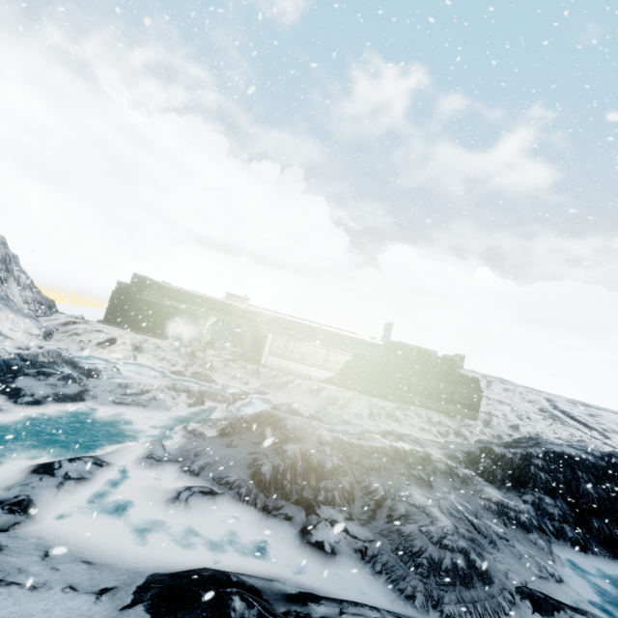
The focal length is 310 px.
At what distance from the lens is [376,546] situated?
23.6 feet

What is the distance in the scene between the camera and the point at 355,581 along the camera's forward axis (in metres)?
6.44

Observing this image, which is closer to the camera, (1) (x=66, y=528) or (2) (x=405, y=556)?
(1) (x=66, y=528)

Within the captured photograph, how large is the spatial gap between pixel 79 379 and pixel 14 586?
10.6m

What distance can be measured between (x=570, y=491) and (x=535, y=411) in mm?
29602

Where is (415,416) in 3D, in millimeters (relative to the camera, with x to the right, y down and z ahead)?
(7597, 7666, 22000)

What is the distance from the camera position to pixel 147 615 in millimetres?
4094

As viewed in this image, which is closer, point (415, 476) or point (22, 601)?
point (22, 601)

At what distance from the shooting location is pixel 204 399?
50.7 ft

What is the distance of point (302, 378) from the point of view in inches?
917

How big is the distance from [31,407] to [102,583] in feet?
25.9

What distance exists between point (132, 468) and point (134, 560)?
3.17 meters

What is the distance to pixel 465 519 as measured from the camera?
9047mm

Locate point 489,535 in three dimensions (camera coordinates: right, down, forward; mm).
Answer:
(5018, 6309, 8609)

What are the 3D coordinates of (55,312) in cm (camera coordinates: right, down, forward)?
(-1952, 26, 2380)

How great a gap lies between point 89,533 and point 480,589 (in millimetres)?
7998

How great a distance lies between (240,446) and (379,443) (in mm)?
4856

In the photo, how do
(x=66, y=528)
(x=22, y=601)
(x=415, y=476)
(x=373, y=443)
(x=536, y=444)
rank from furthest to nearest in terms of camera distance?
(x=536, y=444), (x=373, y=443), (x=415, y=476), (x=66, y=528), (x=22, y=601)

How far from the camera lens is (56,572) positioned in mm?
4551

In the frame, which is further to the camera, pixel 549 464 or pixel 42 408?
pixel 549 464

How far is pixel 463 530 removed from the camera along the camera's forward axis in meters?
8.14

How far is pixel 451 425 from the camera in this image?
23.3 metres

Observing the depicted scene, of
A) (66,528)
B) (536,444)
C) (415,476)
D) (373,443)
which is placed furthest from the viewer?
(536,444)
